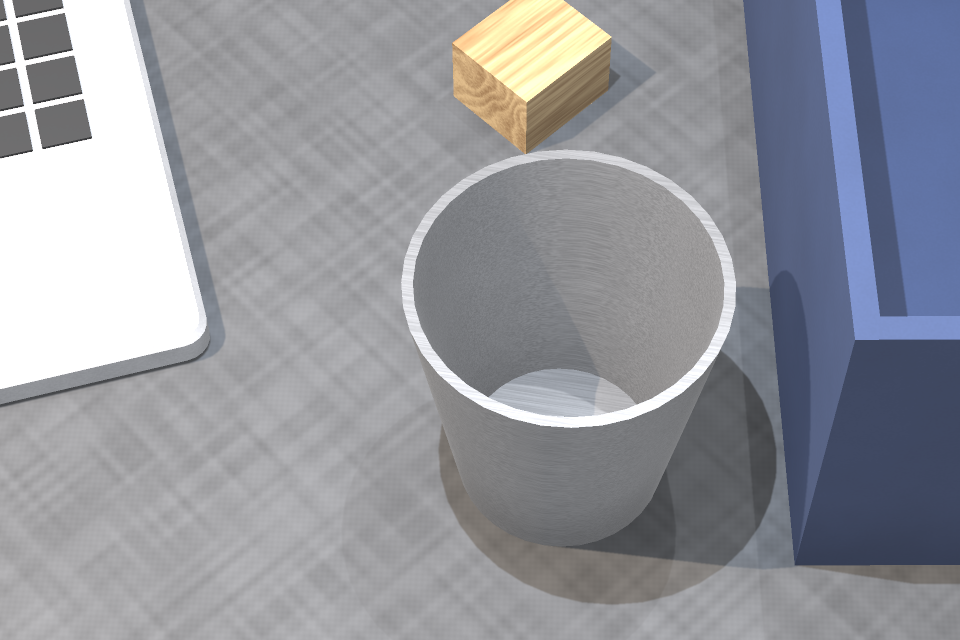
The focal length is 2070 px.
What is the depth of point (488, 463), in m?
0.551
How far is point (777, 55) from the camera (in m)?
0.621
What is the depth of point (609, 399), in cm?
61.5
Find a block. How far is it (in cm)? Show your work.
Location: (531, 68)
Edge pixels: (473, 111), (589, 20)
Span in pixels = √((589 - 473)² + (111 - 20)²) = 147 px
Actual span ≈ 4.8 cm
Distance = focal length × actual span / span in pixels = 2070 × 4.8 / 147 = 67.6 cm
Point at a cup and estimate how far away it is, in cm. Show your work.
Location: (566, 334)
Edge pixels: (471, 499), (627, 160)
Span in pixels = √((627 - 471)² + (499 - 160)²) = 373 px
Actual span ≈ 10.9 cm
Distance = focal length × actual span / span in pixels = 2070 × 10.9 / 373 = 60.5 cm
